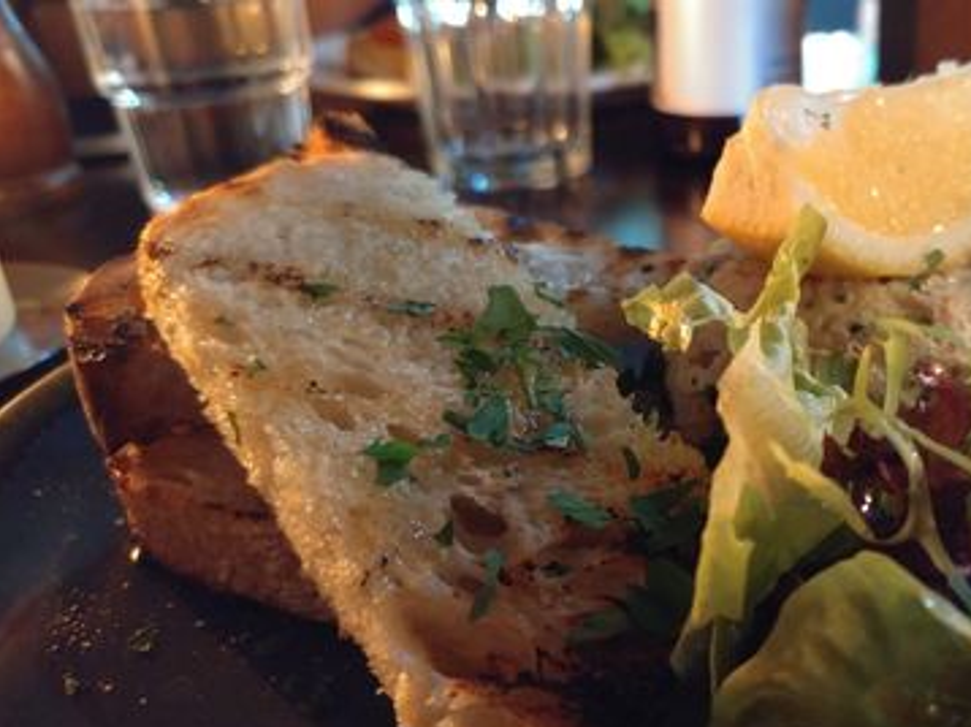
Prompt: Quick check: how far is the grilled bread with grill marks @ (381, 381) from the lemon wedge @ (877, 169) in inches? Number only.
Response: 4.2

